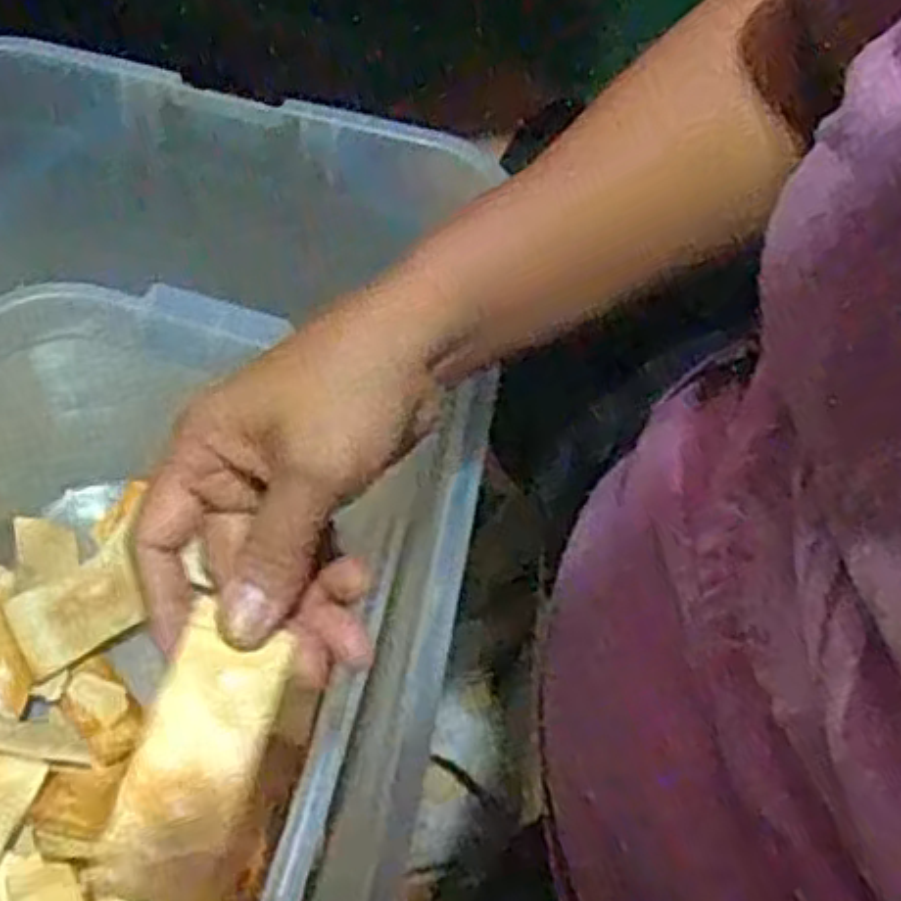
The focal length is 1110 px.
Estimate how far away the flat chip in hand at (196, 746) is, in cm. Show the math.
Opposite edges: (208, 596), (106, 863)
Actual size: about 8.5 cm
Size in the image = sqrt((208 - 106)^2 + (863 - 596)^2) = 286 px
Depth = focal length * actual size / size in the image = 1110 * 8.5 / 286 = 33.0 cm
